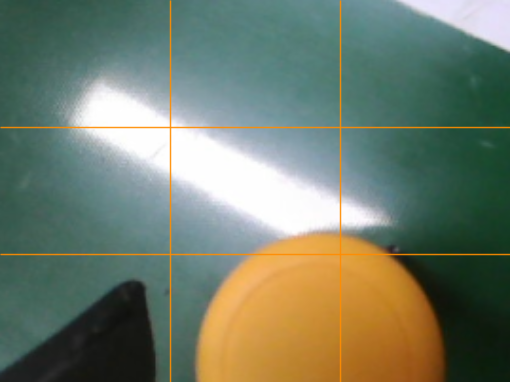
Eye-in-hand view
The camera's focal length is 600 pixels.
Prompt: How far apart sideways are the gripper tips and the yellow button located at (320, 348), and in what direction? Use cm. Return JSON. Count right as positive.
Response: {"right_cm": -0.6}

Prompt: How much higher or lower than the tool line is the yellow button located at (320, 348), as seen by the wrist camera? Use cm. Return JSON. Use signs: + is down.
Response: {"down_cm": 0.2}

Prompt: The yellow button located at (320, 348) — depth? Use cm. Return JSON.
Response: {"result_cm": 11.2}

